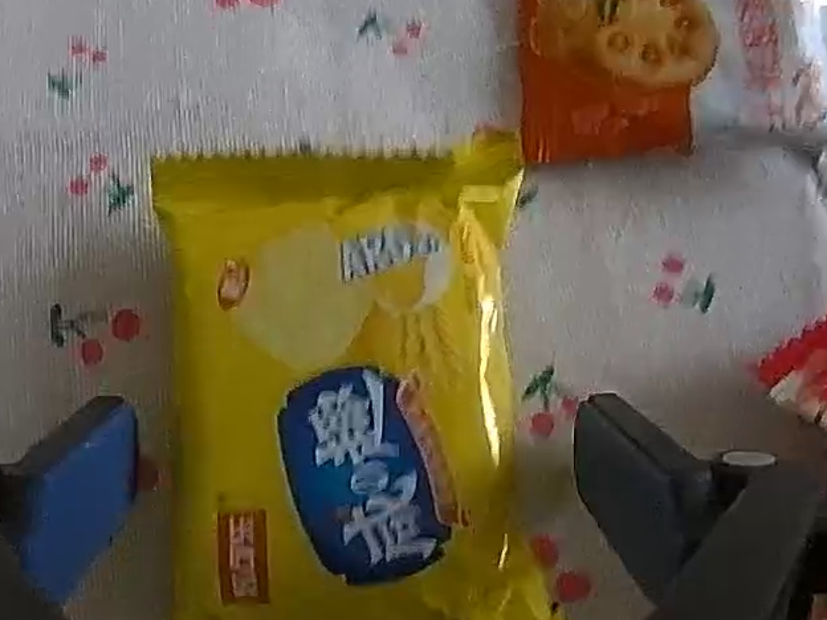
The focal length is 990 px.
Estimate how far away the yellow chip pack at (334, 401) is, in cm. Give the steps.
Real span ~ 4.9 cm
Opposite edges: (177, 409), (511, 393)
Apparent span = sqrt((511 - 177)**2 + (409 - 393)**2) = 334 px
Depth = focal length * real span / apparent span = 990 * 4.9 / 334 = 14.5 cm
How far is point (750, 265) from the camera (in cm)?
17.6
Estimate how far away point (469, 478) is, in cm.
13.6
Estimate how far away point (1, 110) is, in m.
0.195
